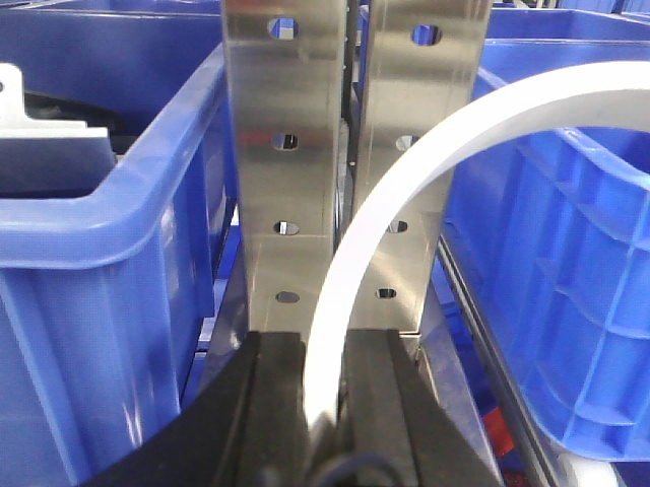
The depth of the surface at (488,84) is 381 mm.
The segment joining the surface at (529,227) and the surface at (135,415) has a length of 247 mm.
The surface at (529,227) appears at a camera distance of 317 mm.
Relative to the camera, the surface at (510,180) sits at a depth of 350 mm.
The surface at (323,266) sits 267 mm from the camera.
